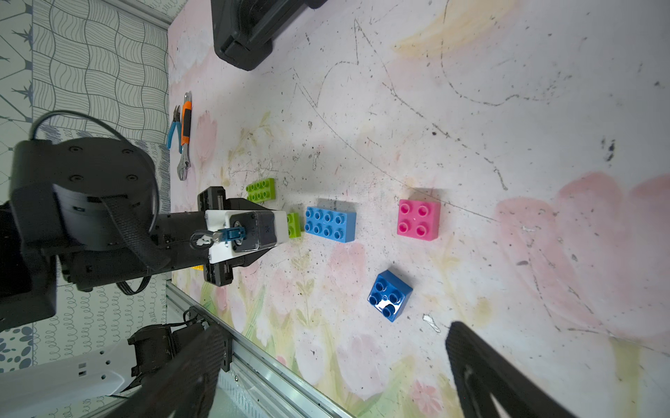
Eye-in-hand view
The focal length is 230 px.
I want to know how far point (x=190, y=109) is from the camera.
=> Close to 57.5 cm.
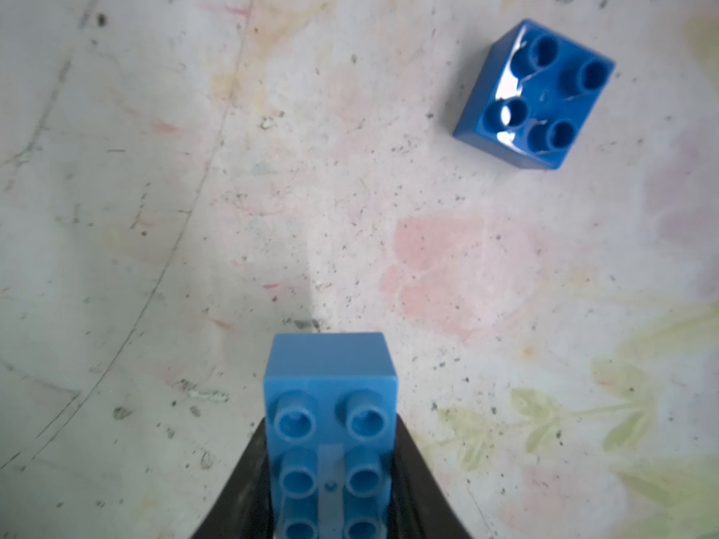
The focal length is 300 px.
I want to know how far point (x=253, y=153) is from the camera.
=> Close to 11.6 cm.
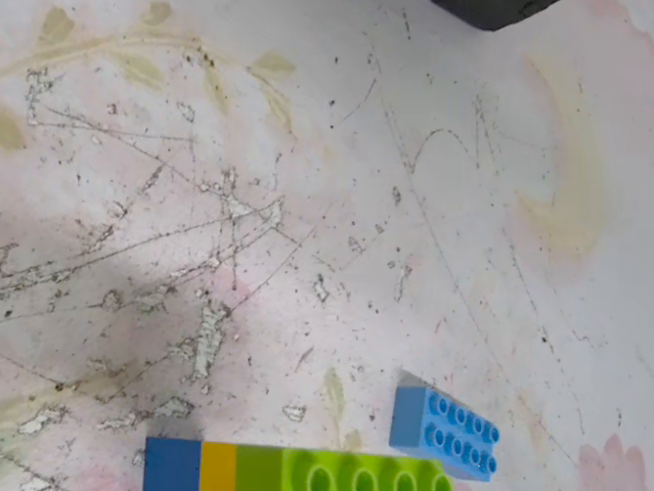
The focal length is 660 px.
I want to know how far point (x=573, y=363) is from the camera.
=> Close to 53.8 cm.
